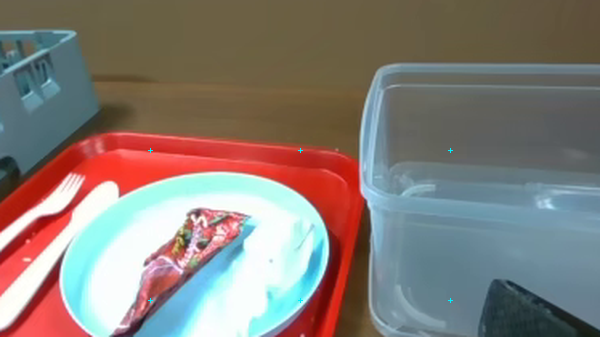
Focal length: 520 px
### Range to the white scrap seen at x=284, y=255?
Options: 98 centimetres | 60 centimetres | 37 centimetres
37 centimetres

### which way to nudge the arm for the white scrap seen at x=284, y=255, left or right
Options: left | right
right

